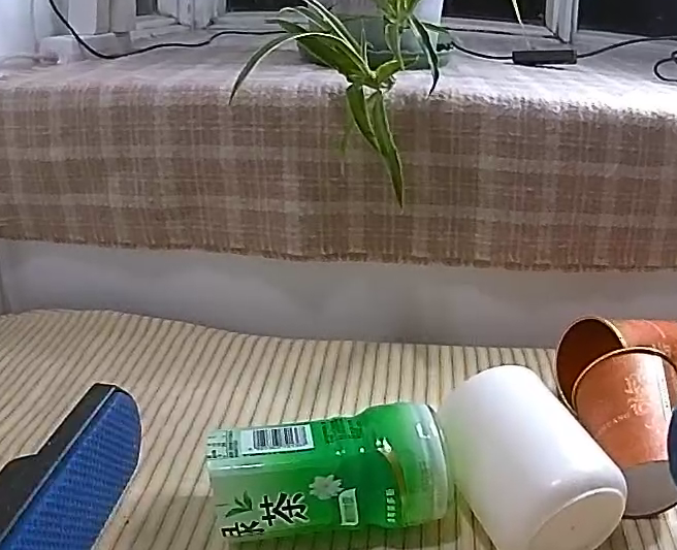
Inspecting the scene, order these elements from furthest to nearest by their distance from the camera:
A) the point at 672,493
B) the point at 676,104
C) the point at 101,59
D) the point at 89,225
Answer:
the point at 101,59, the point at 89,225, the point at 676,104, the point at 672,493

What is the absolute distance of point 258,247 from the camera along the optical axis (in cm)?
50.1

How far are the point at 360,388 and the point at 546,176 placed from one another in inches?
8.17

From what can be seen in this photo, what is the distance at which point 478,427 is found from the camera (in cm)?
31.4

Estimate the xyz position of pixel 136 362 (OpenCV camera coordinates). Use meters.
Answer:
(-0.154, 0.068, 0.465)

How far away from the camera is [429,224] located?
0.482 metres

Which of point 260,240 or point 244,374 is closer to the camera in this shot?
point 244,374

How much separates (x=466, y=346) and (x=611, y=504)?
263mm

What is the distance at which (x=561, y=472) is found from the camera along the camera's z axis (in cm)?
27.1

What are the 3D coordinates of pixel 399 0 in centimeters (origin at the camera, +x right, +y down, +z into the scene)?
(3.9, -18.3, 39.6)

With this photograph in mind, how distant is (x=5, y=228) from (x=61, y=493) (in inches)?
19.94

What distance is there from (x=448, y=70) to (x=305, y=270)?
0.696 feet

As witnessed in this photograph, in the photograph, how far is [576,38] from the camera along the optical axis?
43.54 inches

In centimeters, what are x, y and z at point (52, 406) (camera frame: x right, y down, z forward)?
(-20.1, 9.4, 40.8)

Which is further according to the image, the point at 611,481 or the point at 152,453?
the point at 152,453

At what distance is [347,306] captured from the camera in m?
0.523

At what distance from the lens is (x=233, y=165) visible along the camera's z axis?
47.4 centimetres

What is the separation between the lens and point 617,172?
1.469ft

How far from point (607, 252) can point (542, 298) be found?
6.6 centimetres

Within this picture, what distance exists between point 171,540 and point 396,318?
274 mm

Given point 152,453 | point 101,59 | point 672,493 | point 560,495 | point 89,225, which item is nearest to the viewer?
point 560,495

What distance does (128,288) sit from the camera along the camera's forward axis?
0.532m

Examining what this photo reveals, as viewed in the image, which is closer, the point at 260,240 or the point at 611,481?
the point at 611,481
